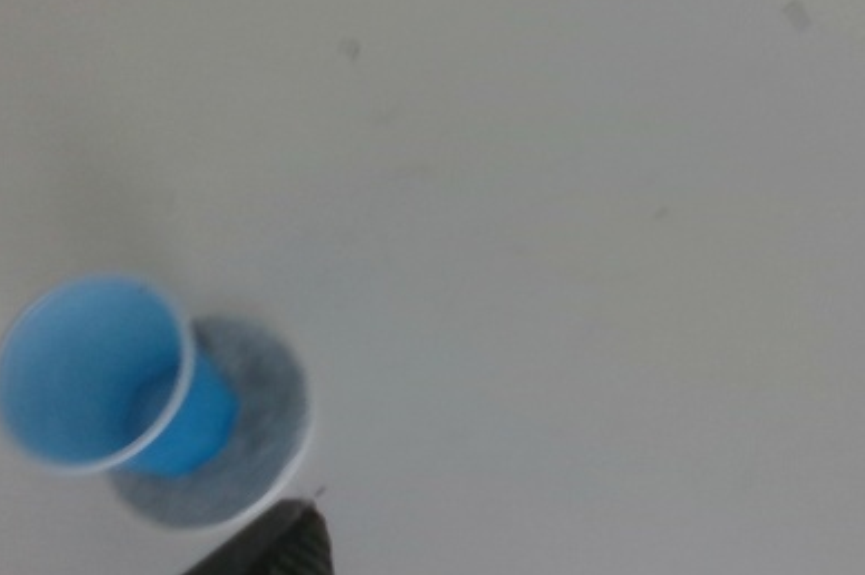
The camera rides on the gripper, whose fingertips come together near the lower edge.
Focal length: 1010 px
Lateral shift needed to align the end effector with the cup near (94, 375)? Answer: Left 20.5 cm
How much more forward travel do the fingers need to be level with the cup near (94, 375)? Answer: 27.1 cm
